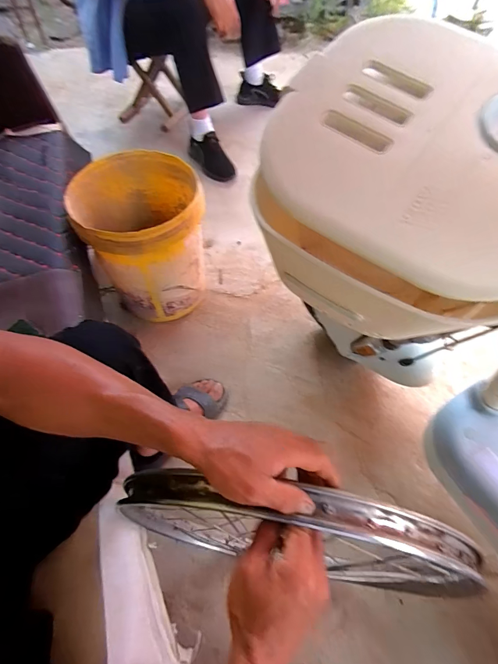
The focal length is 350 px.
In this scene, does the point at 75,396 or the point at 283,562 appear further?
the point at 75,396

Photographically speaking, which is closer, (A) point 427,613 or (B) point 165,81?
(A) point 427,613

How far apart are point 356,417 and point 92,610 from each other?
664mm

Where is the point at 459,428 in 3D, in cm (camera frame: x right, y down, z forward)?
(35.5, 16.4, 58.9)

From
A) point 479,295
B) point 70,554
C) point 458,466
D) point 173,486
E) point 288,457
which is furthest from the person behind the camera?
point 458,466

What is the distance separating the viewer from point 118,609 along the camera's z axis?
1.495ft

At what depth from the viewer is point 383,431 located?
0.870m

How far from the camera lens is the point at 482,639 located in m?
0.672

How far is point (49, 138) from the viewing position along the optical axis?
974 mm

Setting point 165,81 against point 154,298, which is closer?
point 154,298

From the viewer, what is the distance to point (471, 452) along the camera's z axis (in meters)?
0.567

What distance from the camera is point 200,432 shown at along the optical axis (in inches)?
13.12

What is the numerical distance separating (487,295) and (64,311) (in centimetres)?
72.8

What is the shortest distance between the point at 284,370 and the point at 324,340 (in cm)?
14.7

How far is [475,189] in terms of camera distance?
31.0cm

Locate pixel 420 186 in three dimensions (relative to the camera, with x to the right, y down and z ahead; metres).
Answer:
(0.154, -0.131, 0.312)

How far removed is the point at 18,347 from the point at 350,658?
0.801 m

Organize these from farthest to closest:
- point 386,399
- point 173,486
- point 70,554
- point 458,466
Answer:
point 386,399 > point 458,466 > point 70,554 > point 173,486

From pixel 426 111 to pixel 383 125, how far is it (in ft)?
0.138

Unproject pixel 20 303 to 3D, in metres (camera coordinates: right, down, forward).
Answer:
(-0.462, -0.058, 0.703)

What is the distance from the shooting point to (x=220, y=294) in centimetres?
111.6

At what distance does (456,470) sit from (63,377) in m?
0.606

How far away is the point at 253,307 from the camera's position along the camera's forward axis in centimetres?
108.3
